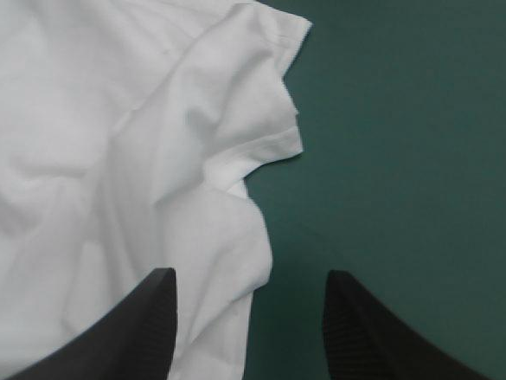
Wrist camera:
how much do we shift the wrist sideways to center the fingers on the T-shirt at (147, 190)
left 5 centimetres

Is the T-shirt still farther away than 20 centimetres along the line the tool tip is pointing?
no

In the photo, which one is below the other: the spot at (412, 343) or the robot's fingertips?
the spot at (412, 343)

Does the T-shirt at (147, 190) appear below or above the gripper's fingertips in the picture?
above

